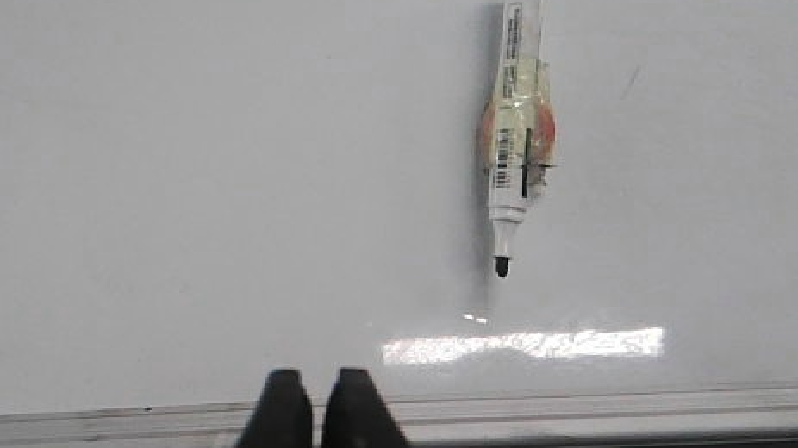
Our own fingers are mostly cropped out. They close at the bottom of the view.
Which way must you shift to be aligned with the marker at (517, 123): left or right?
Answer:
Right
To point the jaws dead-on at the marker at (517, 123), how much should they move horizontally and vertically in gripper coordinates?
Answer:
8.2 cm right, 2.1 cm down
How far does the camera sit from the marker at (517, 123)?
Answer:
Approx. 33.4 cm
